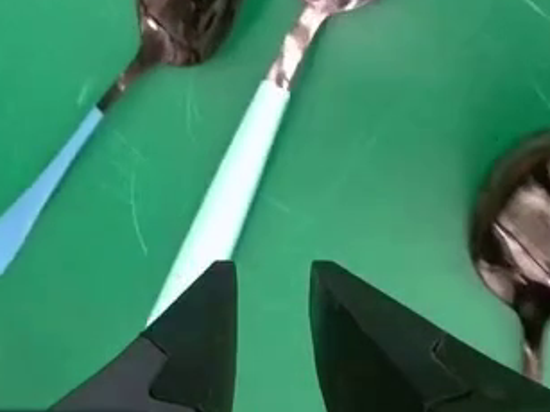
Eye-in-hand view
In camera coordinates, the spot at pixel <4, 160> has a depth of 251 mm.
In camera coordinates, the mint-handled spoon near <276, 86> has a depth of 192 mm.
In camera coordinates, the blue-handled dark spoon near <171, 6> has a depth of 189 mm.
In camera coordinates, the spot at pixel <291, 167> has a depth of 209 mm.
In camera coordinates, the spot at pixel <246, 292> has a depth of 230 mm.
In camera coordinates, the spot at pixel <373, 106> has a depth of 194 mm.
